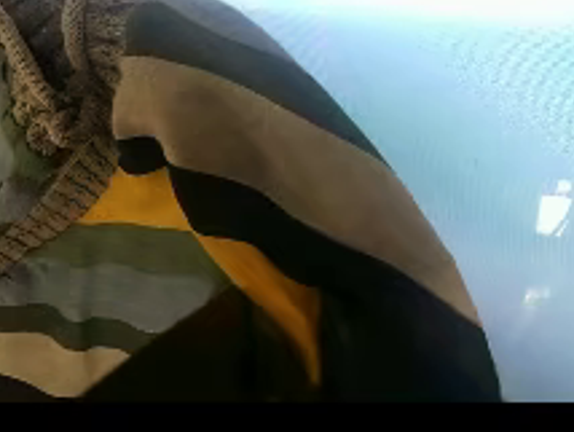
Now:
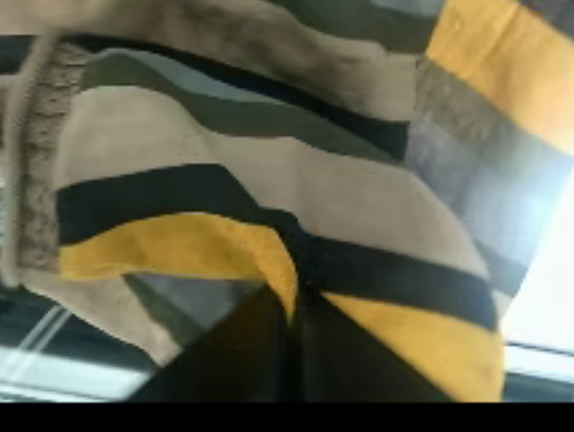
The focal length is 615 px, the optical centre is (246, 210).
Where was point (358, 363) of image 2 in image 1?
on the gripper
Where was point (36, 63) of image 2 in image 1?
out of view
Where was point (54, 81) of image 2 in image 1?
out of view
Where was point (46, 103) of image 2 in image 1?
out of view
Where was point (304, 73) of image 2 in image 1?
out of view
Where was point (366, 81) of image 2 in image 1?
out of view
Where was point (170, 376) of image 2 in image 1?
on the gripper
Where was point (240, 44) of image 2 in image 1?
out of view
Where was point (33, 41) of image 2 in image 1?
out of view
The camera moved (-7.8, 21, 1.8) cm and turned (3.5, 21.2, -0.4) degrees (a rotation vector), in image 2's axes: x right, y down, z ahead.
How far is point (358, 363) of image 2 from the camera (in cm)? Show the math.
Match in image 1: it moves with the camera, so can't triangulate
Depth by eye ≈ 11.4 cm
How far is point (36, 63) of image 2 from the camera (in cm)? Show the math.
Match in image 1: out of view, so can't triangulate
Depth by eye ≈ 20.3 cm
